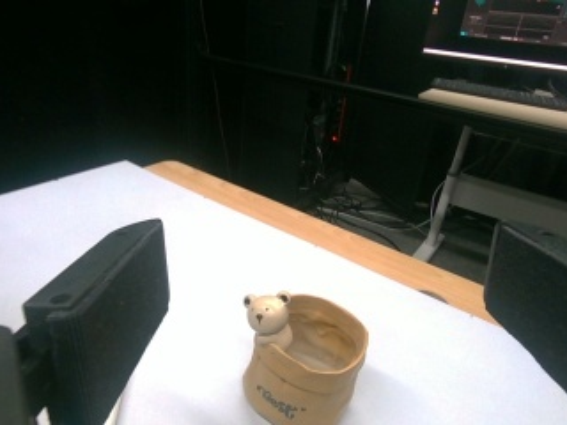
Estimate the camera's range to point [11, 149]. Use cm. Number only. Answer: 110.0
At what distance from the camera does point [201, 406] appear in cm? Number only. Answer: 29.0
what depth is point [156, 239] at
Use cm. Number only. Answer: 8.8
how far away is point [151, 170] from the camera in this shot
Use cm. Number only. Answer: 70.7
